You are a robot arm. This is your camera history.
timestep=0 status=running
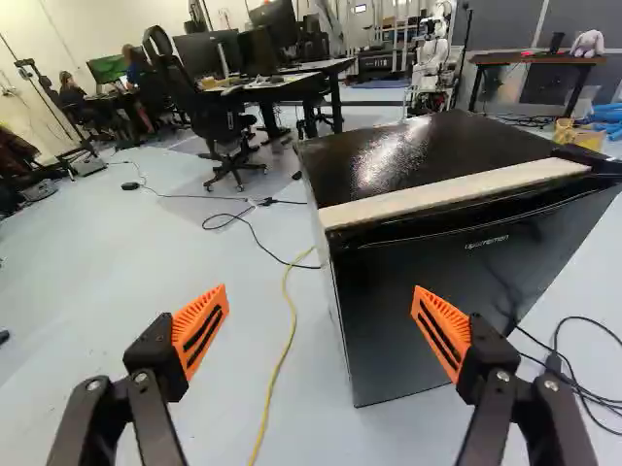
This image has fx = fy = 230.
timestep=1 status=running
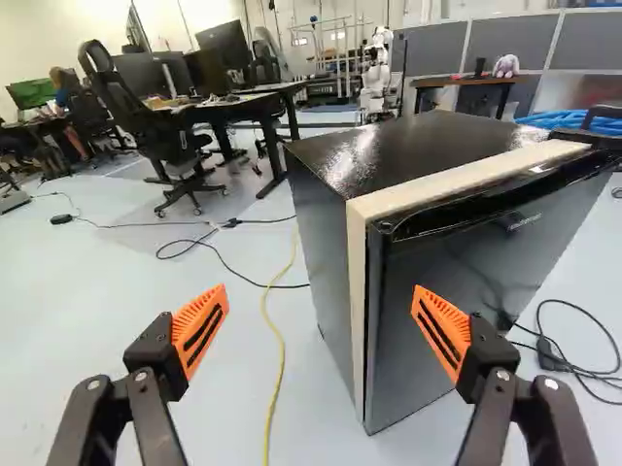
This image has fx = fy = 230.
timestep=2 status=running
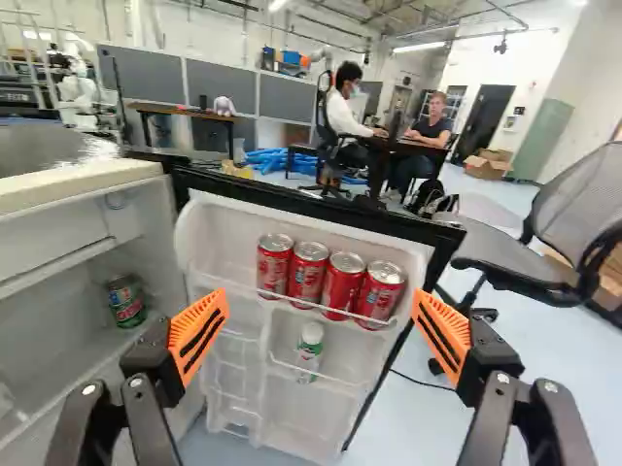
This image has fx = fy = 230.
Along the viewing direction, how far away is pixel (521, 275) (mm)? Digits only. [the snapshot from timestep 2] 797
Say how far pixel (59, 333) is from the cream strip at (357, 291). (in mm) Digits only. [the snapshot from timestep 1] 1643
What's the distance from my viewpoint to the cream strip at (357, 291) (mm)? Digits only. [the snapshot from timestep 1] 369
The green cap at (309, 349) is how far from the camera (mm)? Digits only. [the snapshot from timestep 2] 430
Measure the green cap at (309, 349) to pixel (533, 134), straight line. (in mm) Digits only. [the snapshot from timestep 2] 7606
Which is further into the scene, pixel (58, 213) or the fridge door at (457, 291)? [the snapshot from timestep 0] pixel (58, 213)
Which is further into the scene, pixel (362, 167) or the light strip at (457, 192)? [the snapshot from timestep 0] pixel (362, 167)
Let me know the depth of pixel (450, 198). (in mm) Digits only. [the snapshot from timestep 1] 275
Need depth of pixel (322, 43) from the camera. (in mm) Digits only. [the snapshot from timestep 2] 6492
